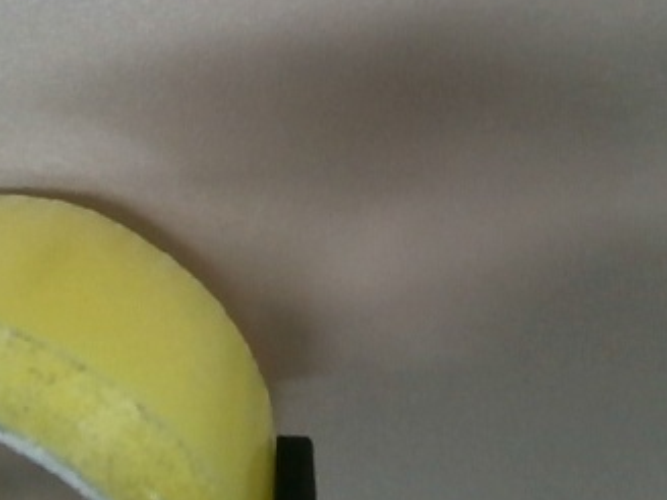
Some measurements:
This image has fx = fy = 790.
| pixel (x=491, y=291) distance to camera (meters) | 0.164 |
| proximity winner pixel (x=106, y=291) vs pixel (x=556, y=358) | pixel (x=106, y=291) |
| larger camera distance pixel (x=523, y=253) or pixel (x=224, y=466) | pixel (x=523, y=253) |
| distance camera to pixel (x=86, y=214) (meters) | 0.149 |
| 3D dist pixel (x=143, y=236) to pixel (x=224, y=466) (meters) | 0.062 |
